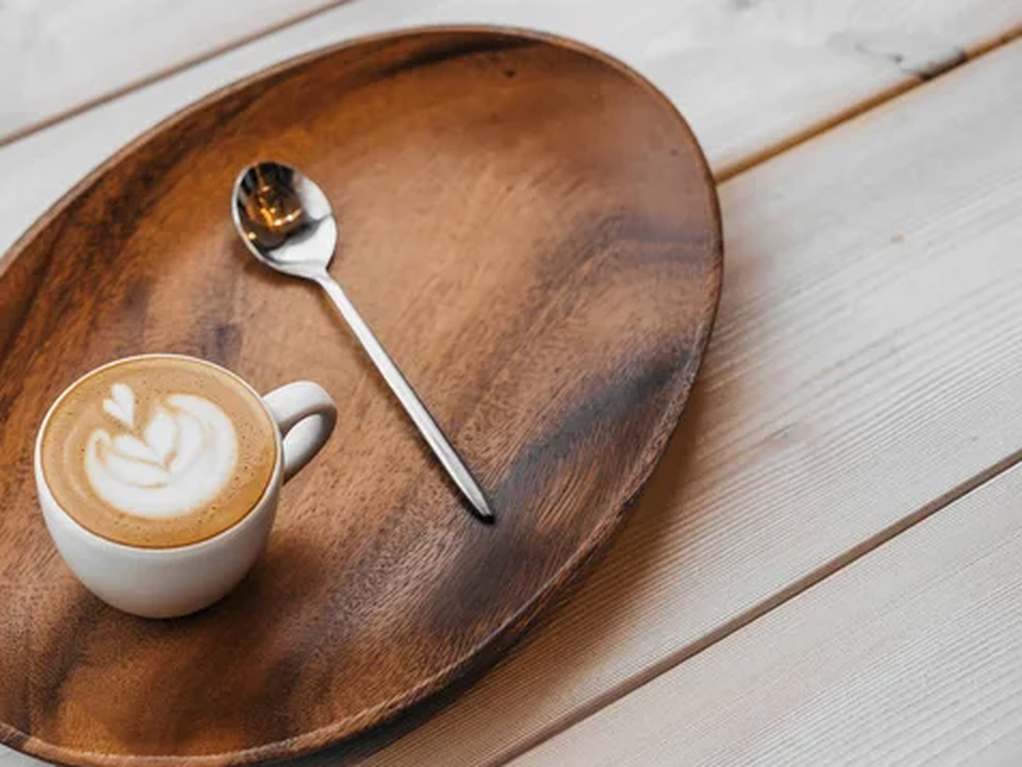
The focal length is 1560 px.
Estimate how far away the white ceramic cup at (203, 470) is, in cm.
63.0
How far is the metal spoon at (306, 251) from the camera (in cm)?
82.0
